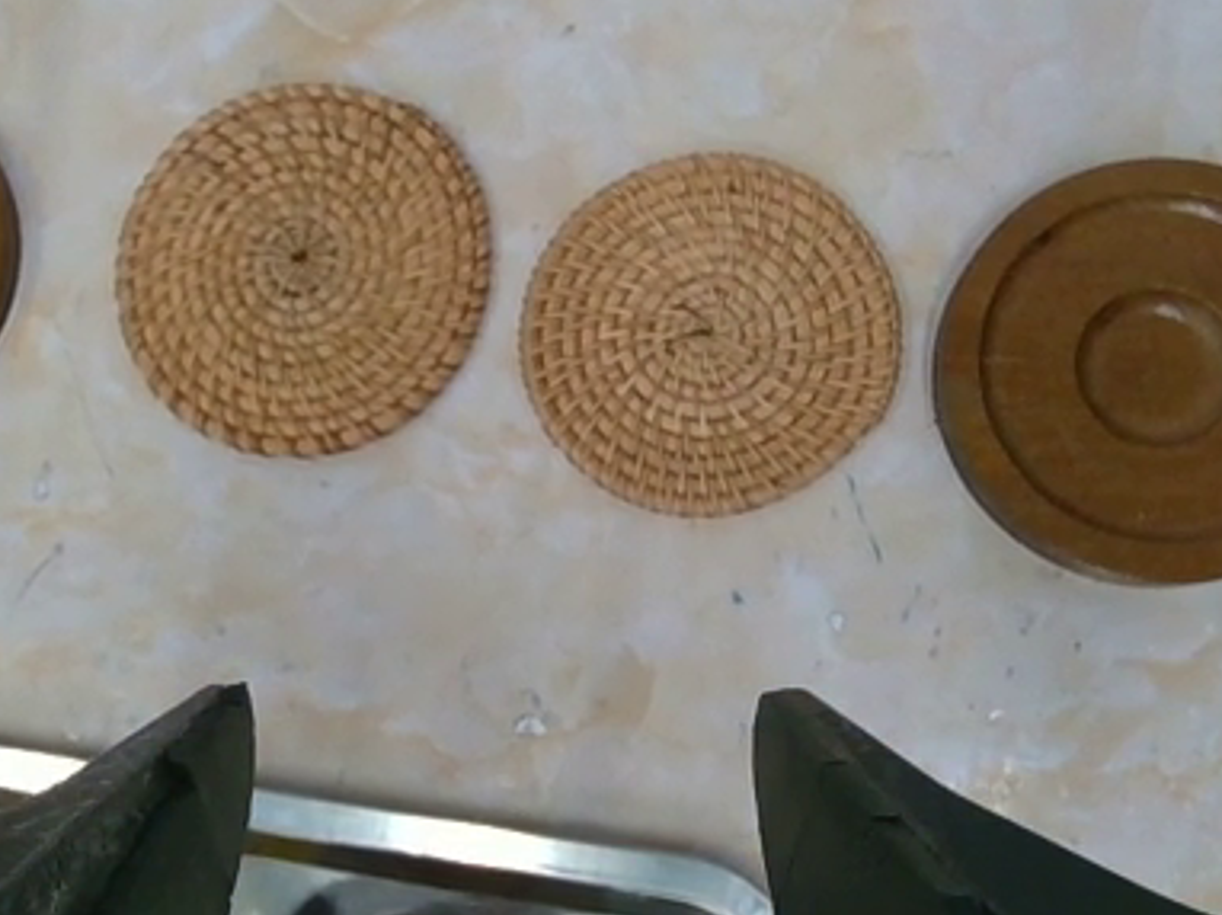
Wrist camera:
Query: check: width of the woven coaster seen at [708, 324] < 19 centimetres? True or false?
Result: True
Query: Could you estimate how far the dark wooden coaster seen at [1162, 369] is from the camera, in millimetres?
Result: 316 millimetres
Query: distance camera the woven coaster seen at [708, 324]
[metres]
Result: 0.331 metres
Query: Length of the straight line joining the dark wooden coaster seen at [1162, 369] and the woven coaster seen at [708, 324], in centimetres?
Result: 11.5 centimetres
